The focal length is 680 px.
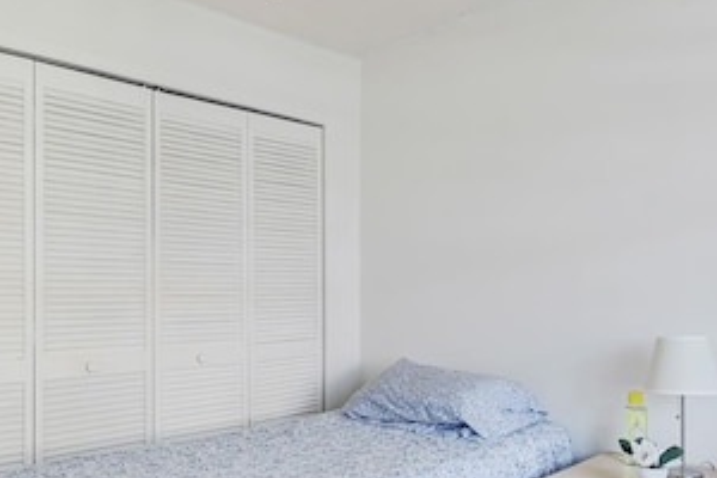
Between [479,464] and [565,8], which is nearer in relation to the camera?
[479,464]

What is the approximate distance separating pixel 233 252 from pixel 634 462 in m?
2.02

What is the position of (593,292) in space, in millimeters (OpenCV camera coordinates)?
(990, 229, 2750)

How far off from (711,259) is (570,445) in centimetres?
94

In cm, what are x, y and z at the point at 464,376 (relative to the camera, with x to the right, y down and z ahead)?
(46, 59, 284)

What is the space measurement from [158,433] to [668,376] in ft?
6.90

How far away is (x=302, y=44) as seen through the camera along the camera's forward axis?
12.0 feet

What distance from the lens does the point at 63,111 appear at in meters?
2.85

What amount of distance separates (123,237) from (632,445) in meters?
2.18

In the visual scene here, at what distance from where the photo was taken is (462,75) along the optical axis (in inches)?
132

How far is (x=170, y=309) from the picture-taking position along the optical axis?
307 cm

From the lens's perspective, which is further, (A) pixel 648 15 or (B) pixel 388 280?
(B) pixel 388 280

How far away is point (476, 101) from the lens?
10.7 ft

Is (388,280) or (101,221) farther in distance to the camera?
(388,280)

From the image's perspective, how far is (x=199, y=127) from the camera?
3240 millimetres

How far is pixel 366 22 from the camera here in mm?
3408

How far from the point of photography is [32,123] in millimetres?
2768

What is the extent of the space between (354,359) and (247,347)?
27.2 inches

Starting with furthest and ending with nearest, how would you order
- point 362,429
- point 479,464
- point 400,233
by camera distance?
point 400,233 → point 362,429 → point 479,464

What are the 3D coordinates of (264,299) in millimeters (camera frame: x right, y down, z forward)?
(-452, 314, 3399)

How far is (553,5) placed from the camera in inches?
118

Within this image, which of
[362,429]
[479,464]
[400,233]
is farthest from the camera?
[400,233]

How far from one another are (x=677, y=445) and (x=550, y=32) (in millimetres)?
1805
